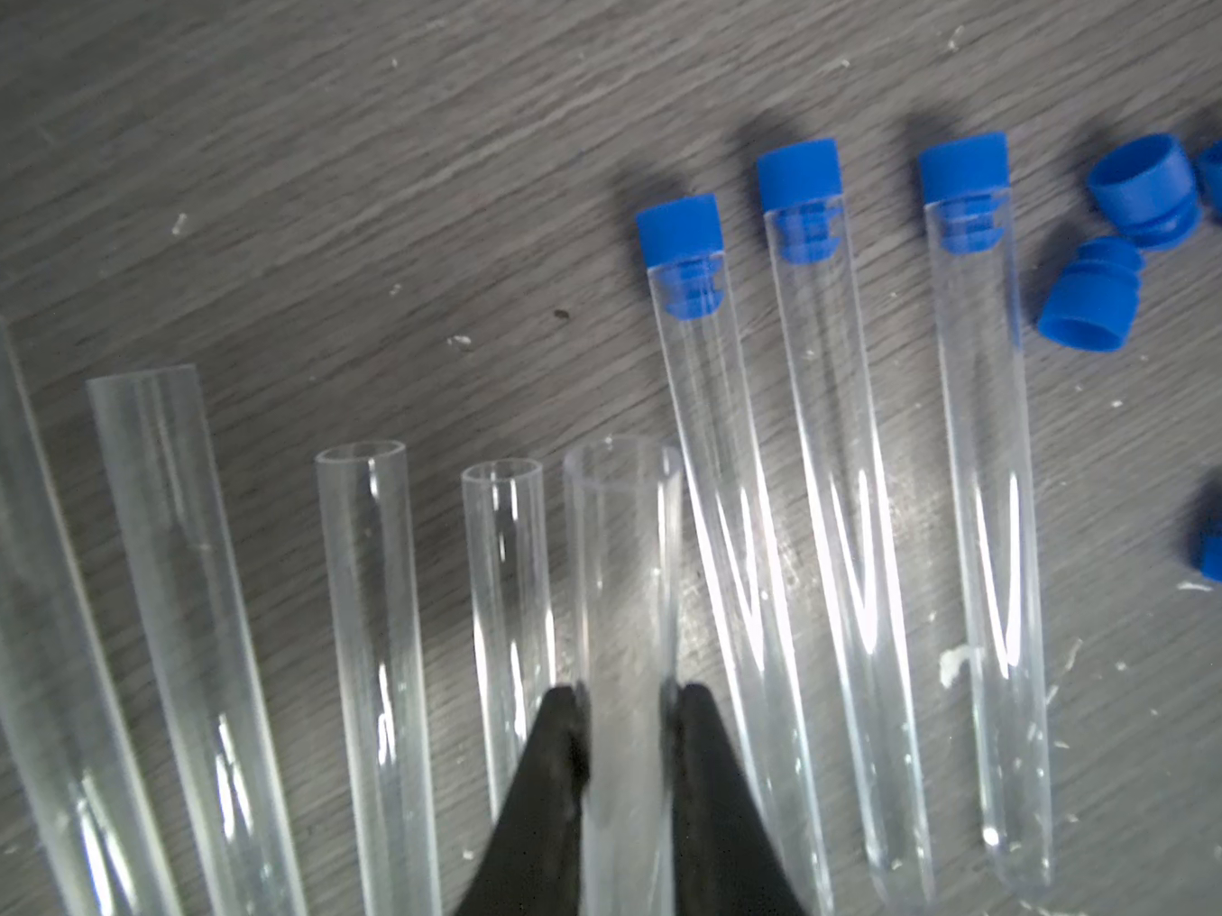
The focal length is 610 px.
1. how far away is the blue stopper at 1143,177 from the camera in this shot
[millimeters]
120
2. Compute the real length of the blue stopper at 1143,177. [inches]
0.9
